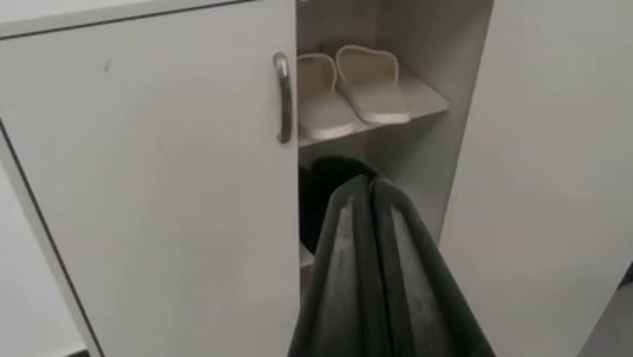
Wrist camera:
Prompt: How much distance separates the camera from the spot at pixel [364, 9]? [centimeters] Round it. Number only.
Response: 96

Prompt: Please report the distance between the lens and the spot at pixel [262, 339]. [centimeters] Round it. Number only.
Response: 81

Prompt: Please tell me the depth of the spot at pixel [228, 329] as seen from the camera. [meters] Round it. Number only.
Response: 0.76

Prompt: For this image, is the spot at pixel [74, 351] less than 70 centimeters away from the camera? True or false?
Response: False.

